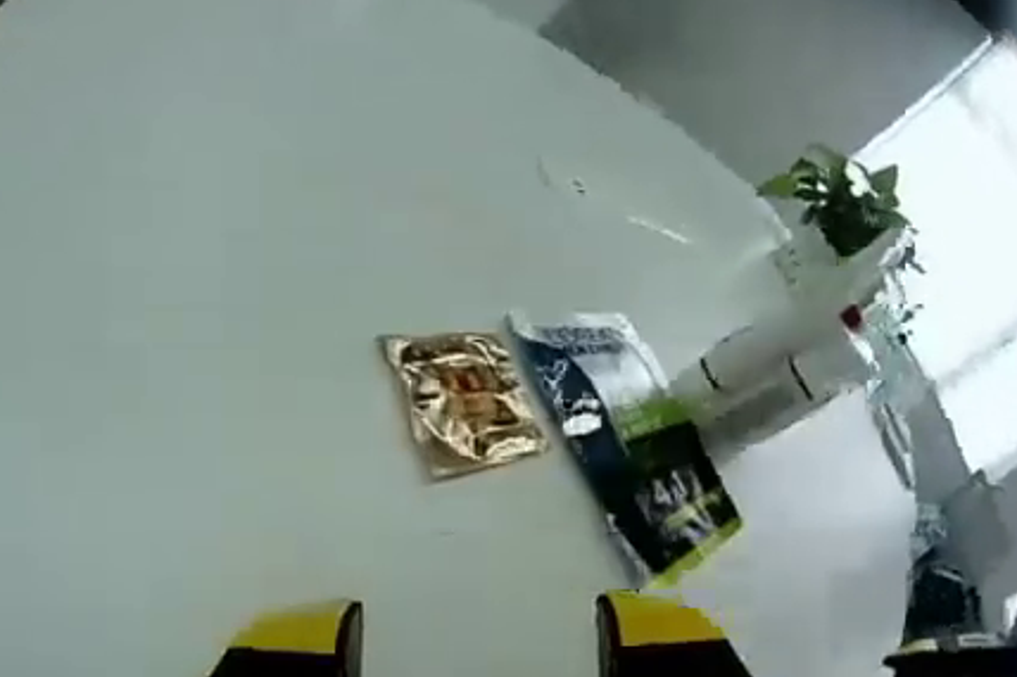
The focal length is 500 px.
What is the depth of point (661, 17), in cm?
230.2
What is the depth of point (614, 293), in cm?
34.5
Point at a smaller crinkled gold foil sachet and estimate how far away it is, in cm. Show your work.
Pixel: (462, 402)
Endpoints: (441, 332), (490, 466)
Apparent span = √((490 - 441)² + (466 - 332)²) = 143 px
True span ≈ 6.3 cm
Depth = focal length · true span / apparent span = 500 · 6.3 / 143 = 22.0 cm
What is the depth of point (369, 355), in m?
0.196
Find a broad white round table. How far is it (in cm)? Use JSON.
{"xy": [117, 319], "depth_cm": 14.1}
